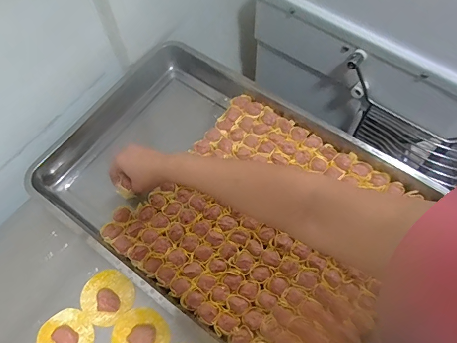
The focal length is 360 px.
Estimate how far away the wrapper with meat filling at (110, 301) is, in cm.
54.6
